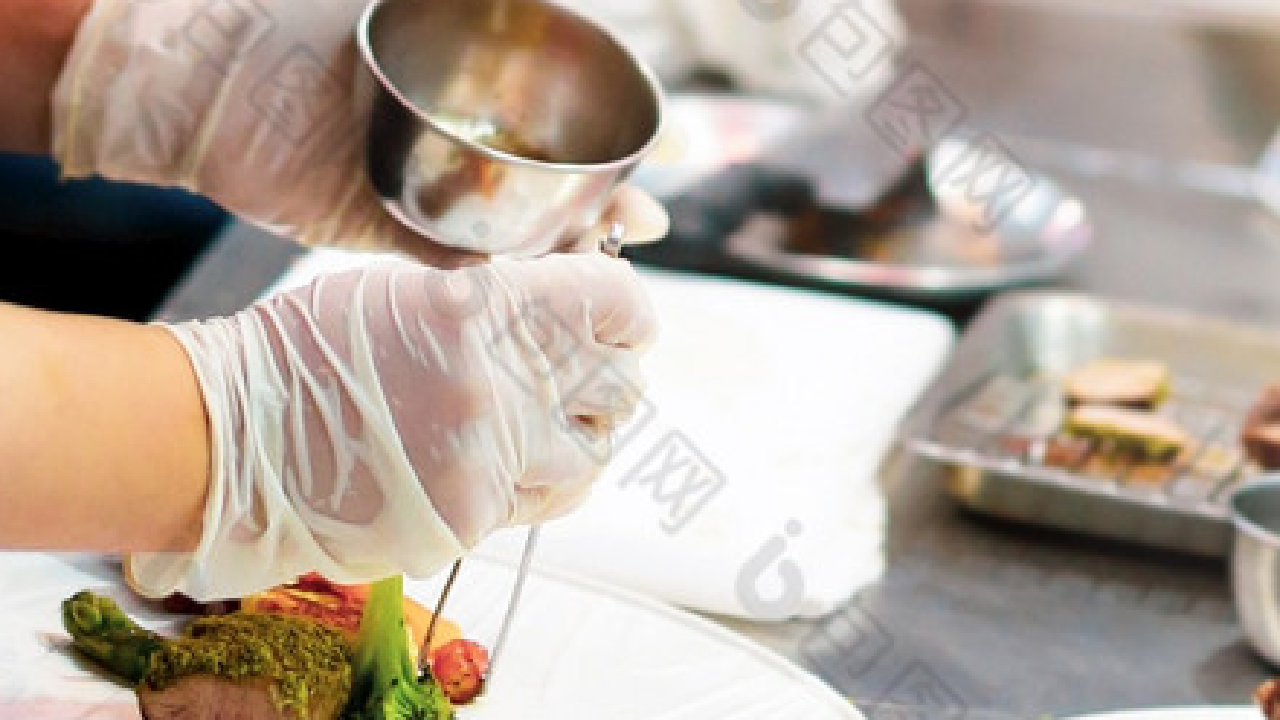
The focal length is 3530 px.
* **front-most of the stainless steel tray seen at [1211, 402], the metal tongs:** The metal tongs.
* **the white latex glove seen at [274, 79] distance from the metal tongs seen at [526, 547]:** 18 cm.
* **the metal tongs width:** 2 cm.
